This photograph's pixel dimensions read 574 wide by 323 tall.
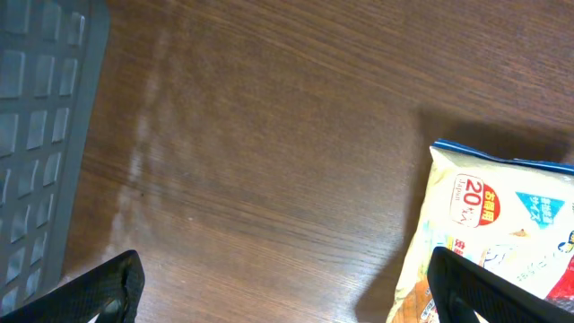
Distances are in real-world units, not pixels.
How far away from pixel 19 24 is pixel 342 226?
0.269m

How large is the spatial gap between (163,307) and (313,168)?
0.217 metres

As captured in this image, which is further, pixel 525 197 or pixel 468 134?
pixel 468 134

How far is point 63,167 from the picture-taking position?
0.248 m

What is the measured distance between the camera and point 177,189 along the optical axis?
0.277 m

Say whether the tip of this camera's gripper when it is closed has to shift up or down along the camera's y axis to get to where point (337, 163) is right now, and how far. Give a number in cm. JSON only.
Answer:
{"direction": "up", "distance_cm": 3.2}

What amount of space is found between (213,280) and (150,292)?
0.231 feet

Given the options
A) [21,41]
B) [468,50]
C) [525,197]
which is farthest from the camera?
[468,50]

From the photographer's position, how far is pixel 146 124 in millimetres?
265

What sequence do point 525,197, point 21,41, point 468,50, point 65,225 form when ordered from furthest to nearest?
point 65,225 > point 468,50 > point 525,197 > point 21,41

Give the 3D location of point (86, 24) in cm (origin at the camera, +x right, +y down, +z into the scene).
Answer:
(-15.5, -10.6, 22.2)

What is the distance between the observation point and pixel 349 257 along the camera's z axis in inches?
11.02

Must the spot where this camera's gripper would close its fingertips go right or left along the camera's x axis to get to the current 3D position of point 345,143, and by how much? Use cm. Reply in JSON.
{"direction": "right", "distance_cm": 5.2}

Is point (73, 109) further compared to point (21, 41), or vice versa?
point (73, 109)

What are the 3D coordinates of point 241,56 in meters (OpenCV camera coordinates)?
(-0.039, -0.090, 0.248)

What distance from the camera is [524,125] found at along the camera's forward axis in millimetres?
245

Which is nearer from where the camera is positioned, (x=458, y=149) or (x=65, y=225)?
(x=458, y=149)

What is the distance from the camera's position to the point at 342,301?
0.290m

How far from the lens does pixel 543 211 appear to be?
21.5cm

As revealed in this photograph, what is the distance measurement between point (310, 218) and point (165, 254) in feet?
0.495

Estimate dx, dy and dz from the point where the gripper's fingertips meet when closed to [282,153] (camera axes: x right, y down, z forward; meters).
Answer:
(-0.003, -0.041, 0.168)

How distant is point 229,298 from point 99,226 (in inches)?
5.89

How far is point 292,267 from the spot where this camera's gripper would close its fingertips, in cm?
20.3

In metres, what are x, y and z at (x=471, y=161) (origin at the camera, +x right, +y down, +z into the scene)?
(0.141, 0.000, 0.222)

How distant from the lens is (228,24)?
0.243 meters

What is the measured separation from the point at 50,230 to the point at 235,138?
0.605ft

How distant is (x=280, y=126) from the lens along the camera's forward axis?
0.847ft
